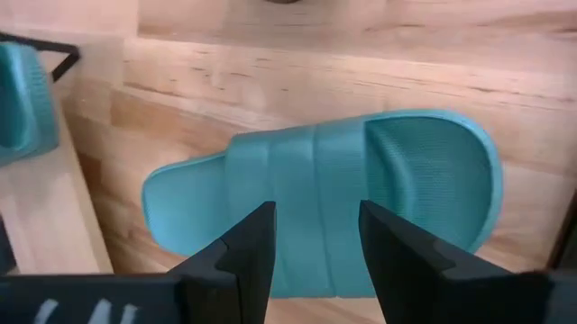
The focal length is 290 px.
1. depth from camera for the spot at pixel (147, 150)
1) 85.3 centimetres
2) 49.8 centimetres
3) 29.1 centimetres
3) 29.1 centimetres
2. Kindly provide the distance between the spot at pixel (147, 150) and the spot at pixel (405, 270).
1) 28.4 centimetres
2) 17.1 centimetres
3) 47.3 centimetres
1) 28.4 centimetres
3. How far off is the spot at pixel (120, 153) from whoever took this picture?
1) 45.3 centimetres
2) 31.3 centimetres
2) 31.3 centimetres
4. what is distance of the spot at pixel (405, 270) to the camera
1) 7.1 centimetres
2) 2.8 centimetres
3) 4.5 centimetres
1) 7.1 centimetres
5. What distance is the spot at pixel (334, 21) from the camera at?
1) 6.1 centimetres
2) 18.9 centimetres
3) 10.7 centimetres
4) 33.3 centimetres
2) 18.9 centimetres
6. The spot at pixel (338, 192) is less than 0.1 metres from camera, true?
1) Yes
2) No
2) No
